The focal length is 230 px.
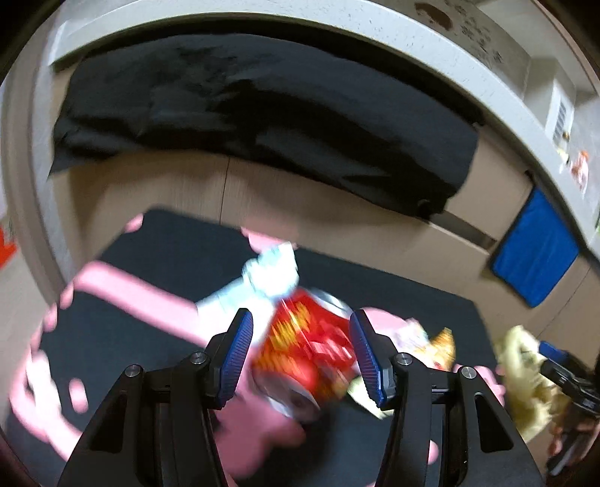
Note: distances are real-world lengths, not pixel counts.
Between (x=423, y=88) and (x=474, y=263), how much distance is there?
29.3 centimetres

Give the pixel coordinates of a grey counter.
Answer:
(337,22)

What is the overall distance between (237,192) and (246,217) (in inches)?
1.49

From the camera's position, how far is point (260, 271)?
0.713 feet

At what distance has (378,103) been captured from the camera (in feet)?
0.606

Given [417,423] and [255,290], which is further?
[255,290]

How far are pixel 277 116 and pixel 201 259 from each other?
7.02 inches

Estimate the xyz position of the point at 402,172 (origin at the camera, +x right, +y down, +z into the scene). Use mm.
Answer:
(110, -87, 222)

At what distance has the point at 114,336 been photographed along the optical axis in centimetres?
14.6

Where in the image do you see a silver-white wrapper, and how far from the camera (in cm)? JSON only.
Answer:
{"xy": [270, 277], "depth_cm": 21.4}

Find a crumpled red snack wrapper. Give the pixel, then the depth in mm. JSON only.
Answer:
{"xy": [311, 348], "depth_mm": 154}

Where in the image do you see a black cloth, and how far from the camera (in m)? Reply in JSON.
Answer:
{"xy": [262, 112], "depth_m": 0.199}

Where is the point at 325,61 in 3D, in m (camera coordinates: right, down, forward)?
(0.026, -0.195, 0.174)

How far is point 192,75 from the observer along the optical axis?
18.0 centimetres

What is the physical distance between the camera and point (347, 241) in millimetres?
318

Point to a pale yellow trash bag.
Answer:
[525, 381]

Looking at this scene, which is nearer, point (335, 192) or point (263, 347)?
point (263, 347)

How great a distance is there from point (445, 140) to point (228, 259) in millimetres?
289

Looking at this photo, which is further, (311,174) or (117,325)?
(311,174)

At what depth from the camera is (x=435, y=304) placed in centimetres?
30.7

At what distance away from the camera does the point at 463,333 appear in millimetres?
271

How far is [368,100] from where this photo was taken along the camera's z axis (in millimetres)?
184
